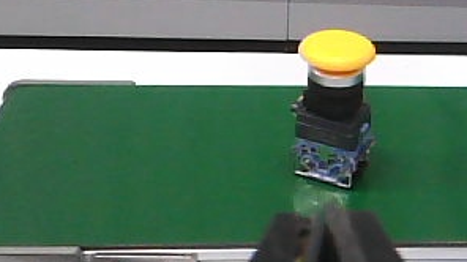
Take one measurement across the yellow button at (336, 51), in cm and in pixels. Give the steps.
Real span ≈ 3.7 cm
Endpoints: (298, 51), (374, 51)
Apparent span = 374 - 298 = 76 px
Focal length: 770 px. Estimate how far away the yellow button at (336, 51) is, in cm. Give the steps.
Distance from the camera = focal length * real span / apparent span = 770 * 3.7 / 76 = 37.5 cm
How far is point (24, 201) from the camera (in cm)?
38.3
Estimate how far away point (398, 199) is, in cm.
39.5
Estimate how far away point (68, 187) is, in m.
0.395
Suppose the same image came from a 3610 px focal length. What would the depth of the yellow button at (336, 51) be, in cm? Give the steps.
Distance from the camera = focal length * real span / apparent span = 3610 * 3.7 / 76 = 175.8 cm
